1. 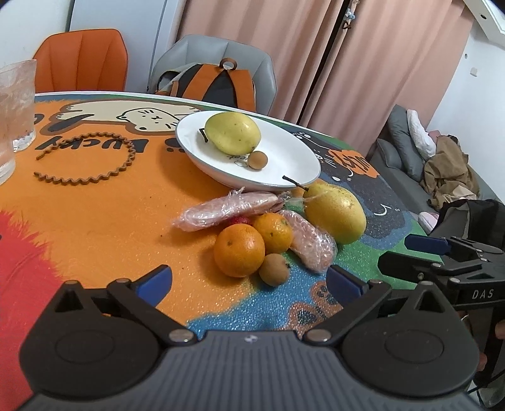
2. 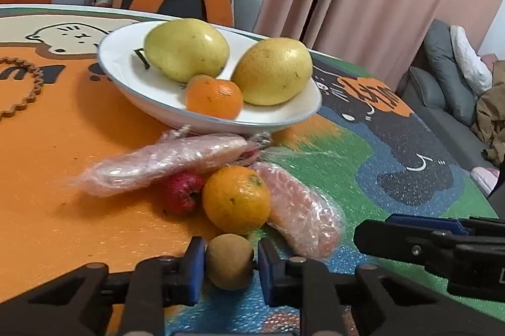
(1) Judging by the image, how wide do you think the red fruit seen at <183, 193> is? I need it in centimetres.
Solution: Approx. 2.2 cm
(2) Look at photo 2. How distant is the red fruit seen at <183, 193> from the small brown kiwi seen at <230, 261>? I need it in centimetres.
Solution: Approx. 5.4 cm
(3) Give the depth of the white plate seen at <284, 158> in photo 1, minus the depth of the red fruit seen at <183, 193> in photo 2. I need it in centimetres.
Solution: 18.8 cm
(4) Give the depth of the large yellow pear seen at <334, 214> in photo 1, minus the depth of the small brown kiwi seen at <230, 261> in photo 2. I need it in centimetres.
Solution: 9.1 cm
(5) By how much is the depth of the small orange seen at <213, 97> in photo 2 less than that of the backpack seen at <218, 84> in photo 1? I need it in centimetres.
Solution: 48.5 cm
